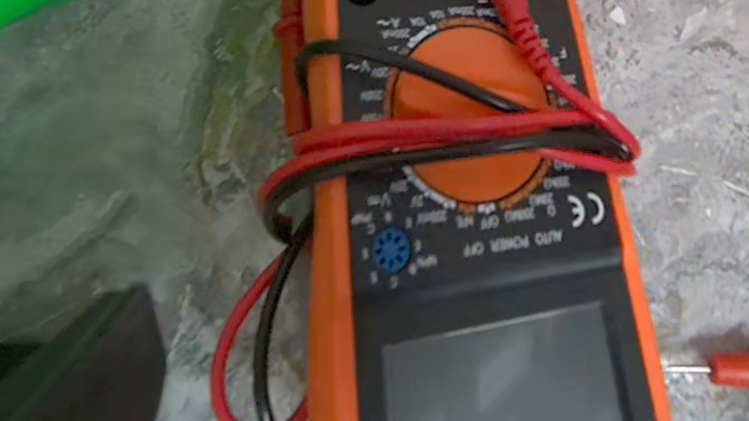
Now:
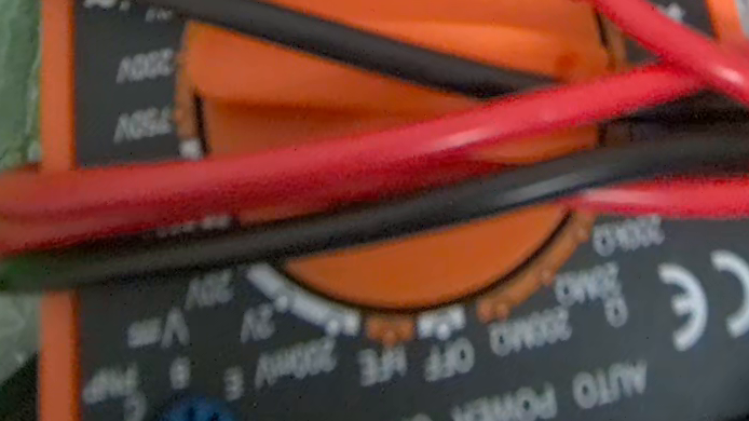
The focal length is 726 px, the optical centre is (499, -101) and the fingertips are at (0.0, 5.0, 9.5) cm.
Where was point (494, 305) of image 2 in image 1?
[506, 203]
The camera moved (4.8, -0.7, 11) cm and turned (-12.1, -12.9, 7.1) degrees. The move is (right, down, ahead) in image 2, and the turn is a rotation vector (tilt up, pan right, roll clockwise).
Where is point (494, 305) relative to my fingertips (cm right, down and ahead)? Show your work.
In image 1: (506, 203)
Lens distortion: small
Without the rotation = (506, 203) rotated by (12.1, 12.9, -7.1) degrees = (695, 29)
Disparity in y = 29 - 305 = -276 px
Pixels from centre = 29 - (-101) = 130 px
Depth = (focal length * move down - pixels from centre * move ahead) / disparity = (726 * (-0.7) - 130 * 11) / (-276) = (-508.2 - 1430) / (-276) = -1938.2 / (-276) = 7.0 cm
Right of the camera ~ 0.0 cm
Down from the camera ~ 3.7 cm
From the fingertips = (right, down, depth) - fingertips = (0.0, 3.7, 7.0) - (0.0, 5.0, 9.5) = (0.0, -1.3, -2.5) cm
Between the fingers? no
